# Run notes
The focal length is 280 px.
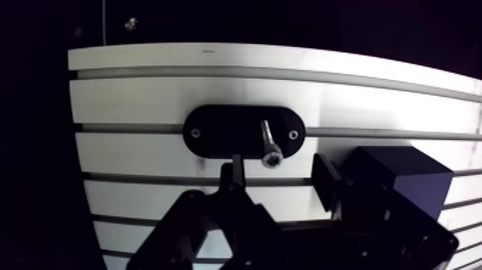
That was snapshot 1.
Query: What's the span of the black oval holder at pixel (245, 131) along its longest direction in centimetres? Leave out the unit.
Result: 10.4
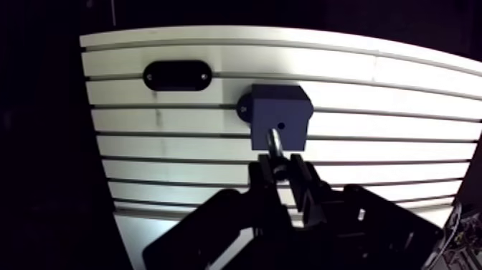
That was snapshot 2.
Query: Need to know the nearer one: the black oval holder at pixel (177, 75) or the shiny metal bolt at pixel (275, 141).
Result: shiny metal bolt
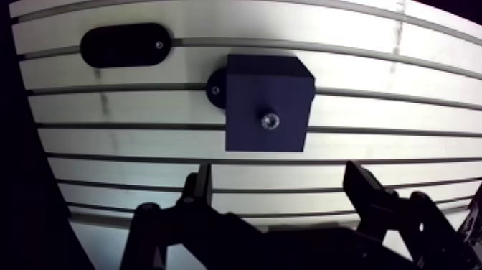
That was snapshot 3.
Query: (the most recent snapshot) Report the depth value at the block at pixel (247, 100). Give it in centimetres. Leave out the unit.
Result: 22.9
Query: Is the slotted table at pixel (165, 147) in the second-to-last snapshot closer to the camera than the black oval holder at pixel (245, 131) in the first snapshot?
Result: no
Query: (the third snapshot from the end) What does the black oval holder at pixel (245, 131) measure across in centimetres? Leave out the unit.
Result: 4.3
